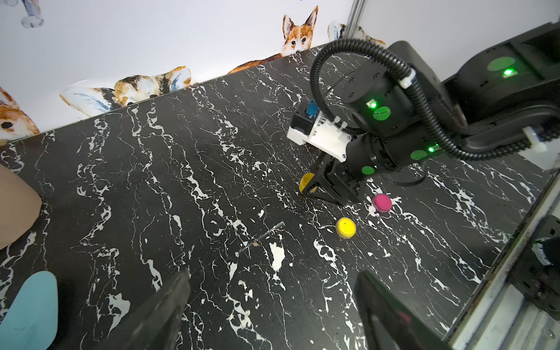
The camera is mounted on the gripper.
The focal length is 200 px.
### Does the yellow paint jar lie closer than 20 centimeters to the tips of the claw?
No

